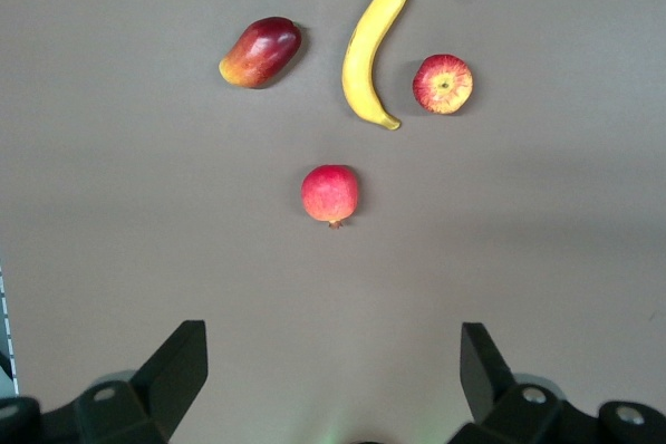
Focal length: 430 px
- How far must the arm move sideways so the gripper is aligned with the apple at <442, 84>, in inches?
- Looks like 4.3 in right.
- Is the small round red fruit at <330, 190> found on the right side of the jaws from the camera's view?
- nope
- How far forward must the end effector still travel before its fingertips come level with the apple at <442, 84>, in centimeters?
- It's 37.3 cm.
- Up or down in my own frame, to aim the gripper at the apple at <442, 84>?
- Shift up.
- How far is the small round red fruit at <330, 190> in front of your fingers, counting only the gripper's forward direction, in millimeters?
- 405 mm in the pointing direction.
